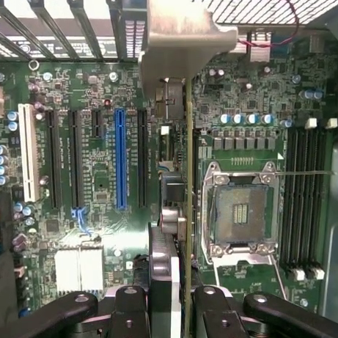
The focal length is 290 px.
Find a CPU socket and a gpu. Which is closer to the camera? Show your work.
CPU socket: at (240, 213), depth ≈ 28.3 cm
Gpu: at (188, 213), depth ≈ 12.4 cm
Compare the depths: 12.4 < 28.3
Closer: gpu
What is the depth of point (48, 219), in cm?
27.3
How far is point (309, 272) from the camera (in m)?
0.283
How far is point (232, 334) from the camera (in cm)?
7.8
